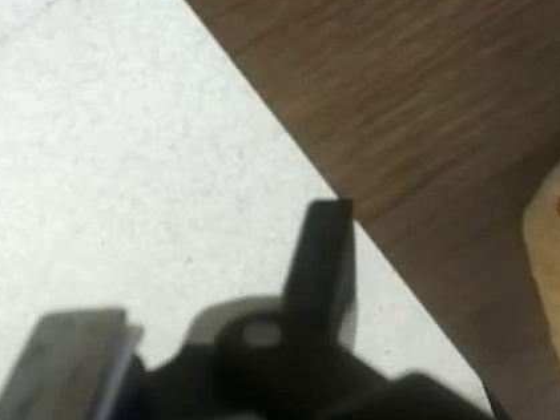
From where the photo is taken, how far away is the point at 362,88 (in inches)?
7.68

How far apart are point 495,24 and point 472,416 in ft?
0.361

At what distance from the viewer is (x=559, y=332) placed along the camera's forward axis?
19.0 cm

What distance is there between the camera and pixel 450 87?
0.192m

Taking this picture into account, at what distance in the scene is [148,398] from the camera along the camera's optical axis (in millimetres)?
116

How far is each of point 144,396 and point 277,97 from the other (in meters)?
0.095

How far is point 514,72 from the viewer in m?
0.188

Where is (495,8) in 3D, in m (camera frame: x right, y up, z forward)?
(0.041, 0.039, 0.182)

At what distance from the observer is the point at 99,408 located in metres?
0.106

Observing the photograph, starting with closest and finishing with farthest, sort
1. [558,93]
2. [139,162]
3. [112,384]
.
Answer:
[112,384], [558,93], [139,162]

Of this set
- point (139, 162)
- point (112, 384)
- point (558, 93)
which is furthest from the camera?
point (139, 162)

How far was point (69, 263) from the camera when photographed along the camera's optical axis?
1028 millimetres

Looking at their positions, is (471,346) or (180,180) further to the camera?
(180,180)

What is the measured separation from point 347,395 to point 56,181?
35.82 inches

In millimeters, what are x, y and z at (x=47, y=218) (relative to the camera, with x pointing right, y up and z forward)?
(-219, -6, 1004)

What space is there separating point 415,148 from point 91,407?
109mm

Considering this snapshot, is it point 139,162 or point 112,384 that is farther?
point 139,162

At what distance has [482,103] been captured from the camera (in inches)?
7.56

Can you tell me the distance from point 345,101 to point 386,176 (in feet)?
0.061

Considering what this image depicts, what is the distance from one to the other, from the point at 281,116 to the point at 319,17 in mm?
23

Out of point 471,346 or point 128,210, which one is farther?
point 128,210

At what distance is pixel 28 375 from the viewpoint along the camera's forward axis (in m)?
0.113

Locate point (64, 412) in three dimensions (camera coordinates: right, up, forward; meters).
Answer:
(-0.021, -0.020, 0.106)
